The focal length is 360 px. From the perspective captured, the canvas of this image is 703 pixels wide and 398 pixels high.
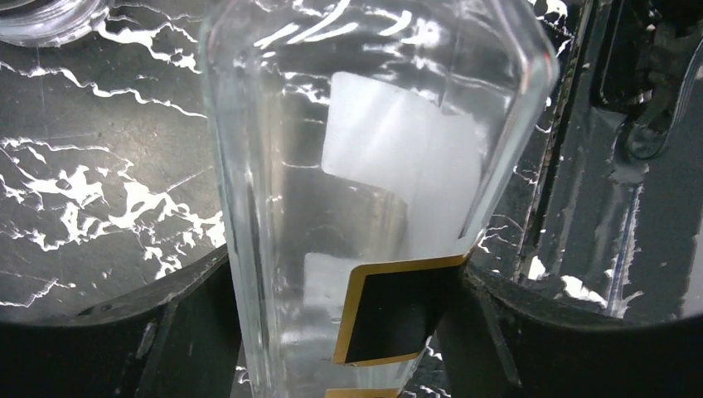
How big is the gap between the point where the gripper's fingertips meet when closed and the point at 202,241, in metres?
0.105

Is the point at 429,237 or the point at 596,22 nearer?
the point at 429,237

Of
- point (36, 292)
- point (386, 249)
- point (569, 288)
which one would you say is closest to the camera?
point (386, 249)

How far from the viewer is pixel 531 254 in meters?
0.243

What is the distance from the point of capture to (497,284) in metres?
0.097

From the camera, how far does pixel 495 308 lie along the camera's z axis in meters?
0.084

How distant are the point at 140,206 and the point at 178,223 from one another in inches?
0.95

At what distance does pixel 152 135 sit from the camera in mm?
215

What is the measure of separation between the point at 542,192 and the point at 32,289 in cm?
32.2

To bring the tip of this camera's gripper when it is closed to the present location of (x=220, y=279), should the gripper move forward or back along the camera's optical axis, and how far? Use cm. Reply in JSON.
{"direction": "back", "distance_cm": 4.2}

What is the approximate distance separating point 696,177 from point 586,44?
129mm

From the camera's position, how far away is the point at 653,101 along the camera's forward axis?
26.0cm

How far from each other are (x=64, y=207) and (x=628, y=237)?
36.9 centimetres

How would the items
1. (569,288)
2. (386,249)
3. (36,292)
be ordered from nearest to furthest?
(386,249) → (36,292) → (569,288)

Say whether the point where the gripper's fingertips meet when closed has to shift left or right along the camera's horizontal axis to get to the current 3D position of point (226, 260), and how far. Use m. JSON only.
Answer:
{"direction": "left", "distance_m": 0.035}

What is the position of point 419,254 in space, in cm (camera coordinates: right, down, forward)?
(1.8, 1.3, 8.7)

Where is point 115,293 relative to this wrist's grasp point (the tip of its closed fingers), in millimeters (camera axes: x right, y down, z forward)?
(-130, 35, 56)

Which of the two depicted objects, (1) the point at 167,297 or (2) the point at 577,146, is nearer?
(1) the point at 167,297

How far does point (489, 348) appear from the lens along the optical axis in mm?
86

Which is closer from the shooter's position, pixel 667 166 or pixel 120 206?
pixel 120 206

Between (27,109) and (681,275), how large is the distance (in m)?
0.443

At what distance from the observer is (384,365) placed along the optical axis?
0.112 metres

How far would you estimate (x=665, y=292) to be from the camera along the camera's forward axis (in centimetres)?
25.2

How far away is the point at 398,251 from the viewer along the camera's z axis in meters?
0.085

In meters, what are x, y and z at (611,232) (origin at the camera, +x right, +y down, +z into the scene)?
(0.190, 0.021, 0.252)

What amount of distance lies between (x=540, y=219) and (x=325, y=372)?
199 mm

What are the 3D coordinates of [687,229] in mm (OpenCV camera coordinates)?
(250, 19, 259)
